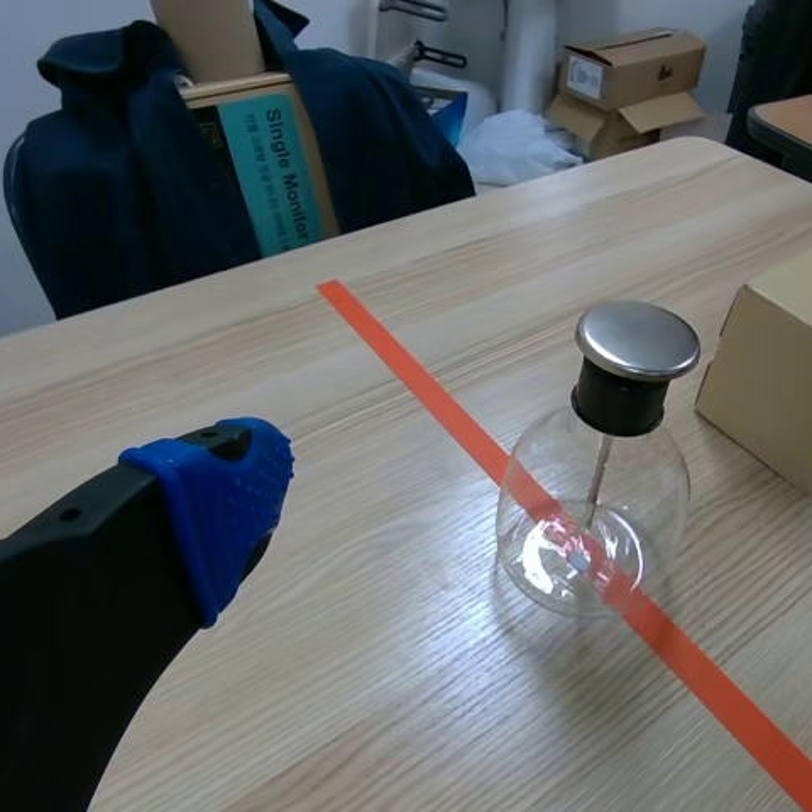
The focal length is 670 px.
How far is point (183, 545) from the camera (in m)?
0.086
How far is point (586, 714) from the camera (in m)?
0.306
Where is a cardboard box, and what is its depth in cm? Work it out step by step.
Pixel: (257, 134)
Endpoints: (231, 177), (314, 135)
Apparent span = √((314 − 231)² + (177 − 135)²) = 93 px
Physical span ≈ 8.3 cm
Depth = focal length × physical span ÷ apparent span = 670 × 8.3 ÷ 93 = 59.8 cm
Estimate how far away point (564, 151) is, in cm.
237.1
